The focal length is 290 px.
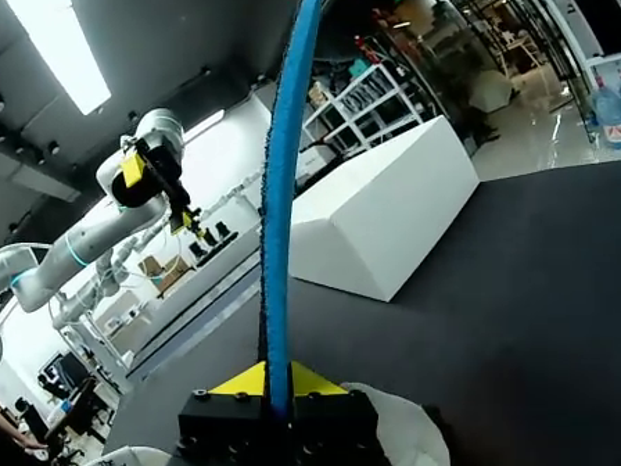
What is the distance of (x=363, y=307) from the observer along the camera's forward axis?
1.310ft

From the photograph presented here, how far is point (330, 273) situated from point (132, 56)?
3822mm

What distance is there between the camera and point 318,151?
361.1 centimetres

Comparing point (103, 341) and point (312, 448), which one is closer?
point (312, 448)

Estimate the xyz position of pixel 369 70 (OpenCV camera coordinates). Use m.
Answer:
(0.707, -1.858, 2.913)

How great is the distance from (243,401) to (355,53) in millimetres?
3544

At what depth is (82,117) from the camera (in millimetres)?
2786

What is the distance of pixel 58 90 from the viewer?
200.2cm

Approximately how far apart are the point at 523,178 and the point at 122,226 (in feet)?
2.528

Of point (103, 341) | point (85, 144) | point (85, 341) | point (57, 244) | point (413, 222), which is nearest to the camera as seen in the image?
point (413, 222)

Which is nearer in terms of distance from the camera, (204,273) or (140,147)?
(140,147)

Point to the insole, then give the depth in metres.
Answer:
(280, 193), 0.077 metres

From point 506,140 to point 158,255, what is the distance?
4929mm

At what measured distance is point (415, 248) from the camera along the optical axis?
39.2 cm

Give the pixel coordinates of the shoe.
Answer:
[405,448]

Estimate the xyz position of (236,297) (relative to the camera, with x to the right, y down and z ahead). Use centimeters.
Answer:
(-24.5, 21.3, 92.7)

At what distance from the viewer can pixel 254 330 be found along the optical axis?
56.8cm

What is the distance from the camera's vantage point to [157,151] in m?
0.371

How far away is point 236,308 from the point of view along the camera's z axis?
77.5 cm
